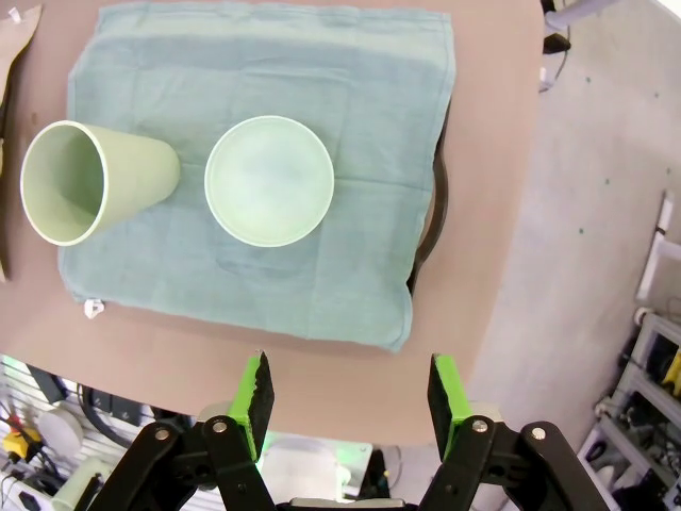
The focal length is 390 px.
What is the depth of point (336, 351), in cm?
43.1
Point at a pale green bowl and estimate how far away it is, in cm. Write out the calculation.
Pixel: (268, 167)
Edge pixels: (269, 116), (269, 246)
Size in pixels = 246 - 116 = 130 px
True size ≈ 11.5 cm
Depth = focal length × true size / size in pixels = 390 × 11.5 / 130 = 34.5 cm
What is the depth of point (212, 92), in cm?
34.9
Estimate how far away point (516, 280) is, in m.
1.361
